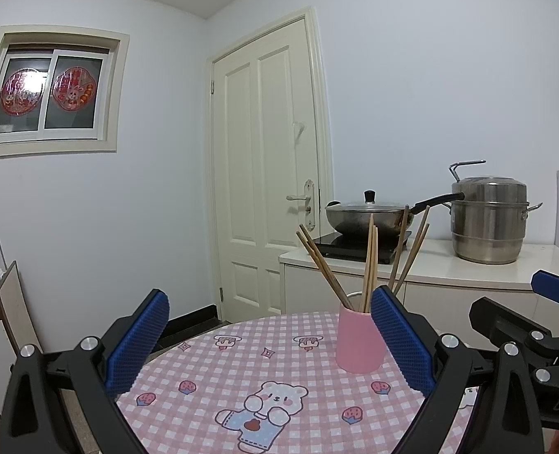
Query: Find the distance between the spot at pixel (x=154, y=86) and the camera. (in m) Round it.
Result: Around 1.37m.
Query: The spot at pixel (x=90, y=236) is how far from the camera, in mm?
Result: Around 1156mm.
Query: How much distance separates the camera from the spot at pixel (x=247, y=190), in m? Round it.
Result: Around 1.53m.
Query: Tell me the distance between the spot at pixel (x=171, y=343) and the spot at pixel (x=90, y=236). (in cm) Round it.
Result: Around 88cm.
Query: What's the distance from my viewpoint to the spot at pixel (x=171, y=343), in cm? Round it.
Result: Around 149cm.
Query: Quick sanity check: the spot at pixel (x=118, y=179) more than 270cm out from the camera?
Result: No.
